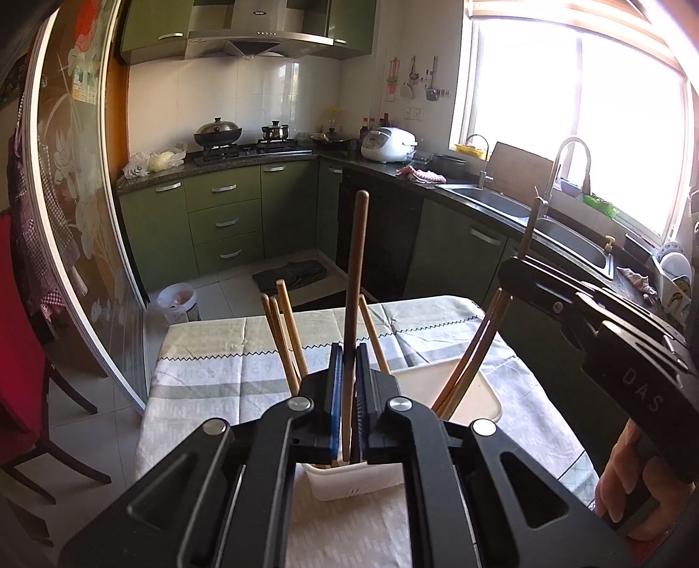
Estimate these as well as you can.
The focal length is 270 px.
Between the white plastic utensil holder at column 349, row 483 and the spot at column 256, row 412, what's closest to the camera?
the white plastic utensil holder at column 349, row 483
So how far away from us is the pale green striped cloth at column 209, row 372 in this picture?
34 cm
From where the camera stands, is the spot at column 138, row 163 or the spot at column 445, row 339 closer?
the spot at column 445, row 339
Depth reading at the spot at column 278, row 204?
163 cm
